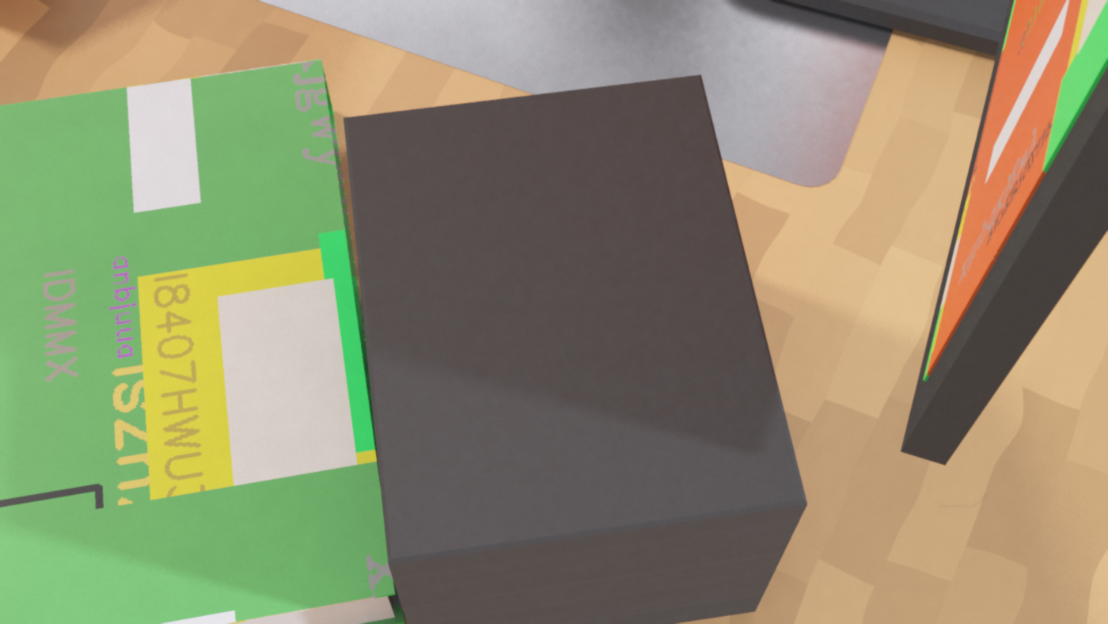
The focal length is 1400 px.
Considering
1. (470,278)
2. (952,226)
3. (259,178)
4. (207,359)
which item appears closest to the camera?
(470,278)

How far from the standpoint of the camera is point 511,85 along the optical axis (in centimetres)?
39.6

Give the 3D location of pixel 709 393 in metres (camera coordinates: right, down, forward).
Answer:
(0.030, 0.016, 0.271)

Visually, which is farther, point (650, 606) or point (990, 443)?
point (990, 443)

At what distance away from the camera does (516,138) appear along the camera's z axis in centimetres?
29.8

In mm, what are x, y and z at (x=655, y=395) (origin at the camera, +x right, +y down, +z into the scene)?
(20, 16, 271)

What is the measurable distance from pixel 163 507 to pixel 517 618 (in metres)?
0.083

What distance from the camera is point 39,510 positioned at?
312mm

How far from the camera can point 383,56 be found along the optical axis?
401mm

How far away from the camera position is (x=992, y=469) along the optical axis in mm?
344

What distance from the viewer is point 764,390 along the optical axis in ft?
0.890

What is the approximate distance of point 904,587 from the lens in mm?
330

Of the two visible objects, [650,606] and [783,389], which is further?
[783,389]

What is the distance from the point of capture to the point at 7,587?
0.998 ft

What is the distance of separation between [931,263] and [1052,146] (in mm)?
193

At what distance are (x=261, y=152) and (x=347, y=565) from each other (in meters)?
0.112

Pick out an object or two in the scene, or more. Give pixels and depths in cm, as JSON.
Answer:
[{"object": "box", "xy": [567, 361], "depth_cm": 27.4}]

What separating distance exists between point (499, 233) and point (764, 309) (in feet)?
0.336
